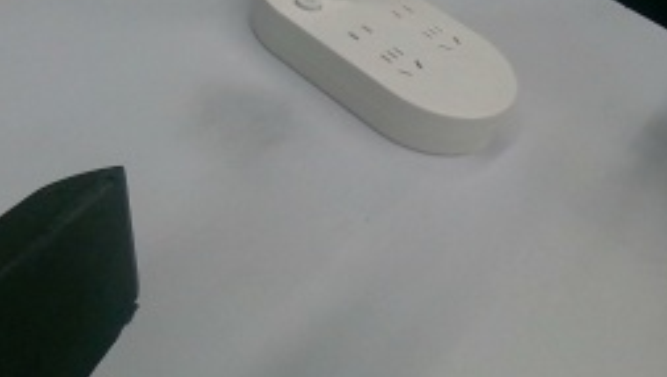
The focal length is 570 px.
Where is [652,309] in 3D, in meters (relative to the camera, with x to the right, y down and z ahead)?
(0.160, 0.061, 0.283)

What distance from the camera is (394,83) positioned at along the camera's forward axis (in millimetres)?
303

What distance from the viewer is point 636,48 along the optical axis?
0.460 m

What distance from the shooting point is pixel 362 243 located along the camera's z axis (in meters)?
0.269

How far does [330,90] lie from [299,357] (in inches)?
6.14

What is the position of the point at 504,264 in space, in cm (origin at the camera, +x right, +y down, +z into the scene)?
(8.4, 3.7, 28.0)

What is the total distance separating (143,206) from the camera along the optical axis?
0.838 ft

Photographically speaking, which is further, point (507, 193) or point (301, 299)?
point (507, 193)

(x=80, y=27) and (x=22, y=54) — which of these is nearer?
(x=22, y=54)

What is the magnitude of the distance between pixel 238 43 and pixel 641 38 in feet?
1.160

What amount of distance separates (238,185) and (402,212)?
0.267 ft

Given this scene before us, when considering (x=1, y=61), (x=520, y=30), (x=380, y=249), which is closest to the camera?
(x=380, y=249)

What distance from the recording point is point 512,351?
0.824 ft

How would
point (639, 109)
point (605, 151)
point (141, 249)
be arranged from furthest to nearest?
1. point (639, 109)
2. point (605, 151)
3. point (141, 249)

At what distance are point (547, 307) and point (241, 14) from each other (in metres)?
0.249

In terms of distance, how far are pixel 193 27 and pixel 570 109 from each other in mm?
252

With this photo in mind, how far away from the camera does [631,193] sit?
1.109ft

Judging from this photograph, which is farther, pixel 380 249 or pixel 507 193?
pixel 507 193

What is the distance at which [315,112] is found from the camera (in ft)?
1.046

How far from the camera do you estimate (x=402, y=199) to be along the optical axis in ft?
0.960

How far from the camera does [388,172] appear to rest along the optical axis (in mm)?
302

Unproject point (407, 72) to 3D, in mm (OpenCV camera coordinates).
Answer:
(41, -64, 312)
